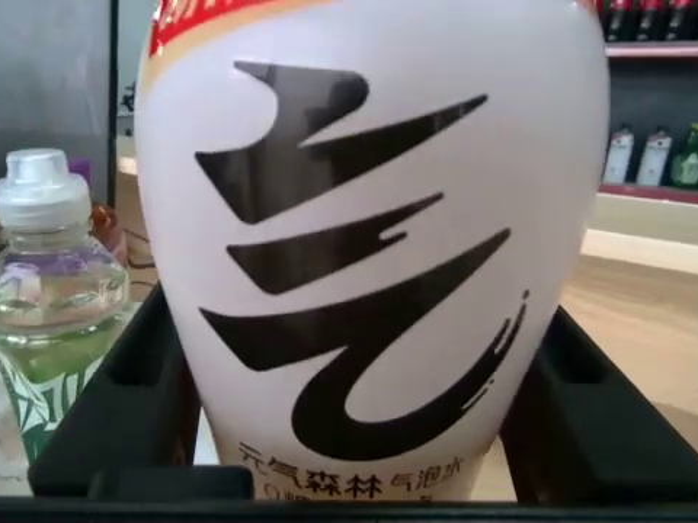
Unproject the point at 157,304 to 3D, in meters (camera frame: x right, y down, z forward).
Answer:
(-0.040, 0.009, 0.097)

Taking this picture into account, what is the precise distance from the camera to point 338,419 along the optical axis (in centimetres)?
7.2

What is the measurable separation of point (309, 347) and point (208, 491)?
0.022 m

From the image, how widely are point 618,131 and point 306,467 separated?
1.855 metres

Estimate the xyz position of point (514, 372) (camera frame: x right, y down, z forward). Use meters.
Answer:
(0.026, 0.017, 0.078)

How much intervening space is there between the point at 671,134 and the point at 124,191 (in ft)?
5.595

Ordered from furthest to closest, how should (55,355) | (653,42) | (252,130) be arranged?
1. (653,42)
2. (55,355)
3. (252,130)

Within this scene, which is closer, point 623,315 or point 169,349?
point 169,349

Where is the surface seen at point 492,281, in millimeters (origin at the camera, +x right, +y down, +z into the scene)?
(18, 3, 64)

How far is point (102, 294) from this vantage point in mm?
207

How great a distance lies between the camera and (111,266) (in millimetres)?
218

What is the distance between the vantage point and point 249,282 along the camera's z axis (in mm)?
62

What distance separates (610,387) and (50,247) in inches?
8.05

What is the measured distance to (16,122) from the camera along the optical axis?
1.639ft

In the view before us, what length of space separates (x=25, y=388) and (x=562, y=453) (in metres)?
0.218

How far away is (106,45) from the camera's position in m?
0.475

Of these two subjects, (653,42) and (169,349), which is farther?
(653,42)

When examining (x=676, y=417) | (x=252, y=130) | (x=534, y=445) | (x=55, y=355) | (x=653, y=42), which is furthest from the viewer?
(x=653, y=42)

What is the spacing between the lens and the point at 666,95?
1.611 meters

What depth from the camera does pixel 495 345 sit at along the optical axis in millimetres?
70

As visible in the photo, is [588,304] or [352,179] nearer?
[352,179]

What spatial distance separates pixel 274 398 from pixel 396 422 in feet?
0.061

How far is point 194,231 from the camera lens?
0.201 feet
